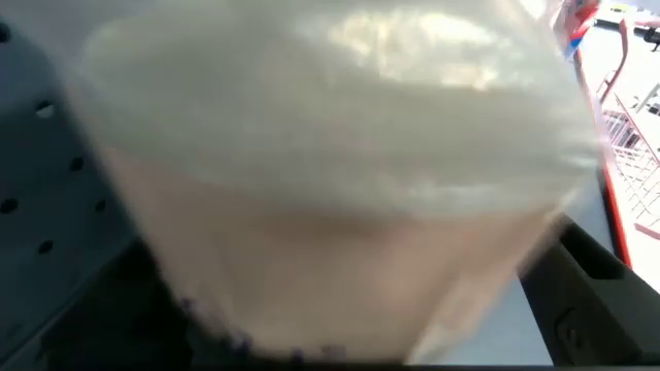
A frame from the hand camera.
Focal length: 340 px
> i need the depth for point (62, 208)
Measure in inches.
About 5.3 inches.
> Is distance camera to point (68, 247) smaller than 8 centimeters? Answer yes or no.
No.
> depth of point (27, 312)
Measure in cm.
About 13.3 centimeters.
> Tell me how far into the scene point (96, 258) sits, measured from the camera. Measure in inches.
About 6.2 inches.
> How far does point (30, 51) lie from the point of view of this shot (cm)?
About 10.9 centimeters.
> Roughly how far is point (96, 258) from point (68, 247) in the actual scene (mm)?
About 16 millimeters.
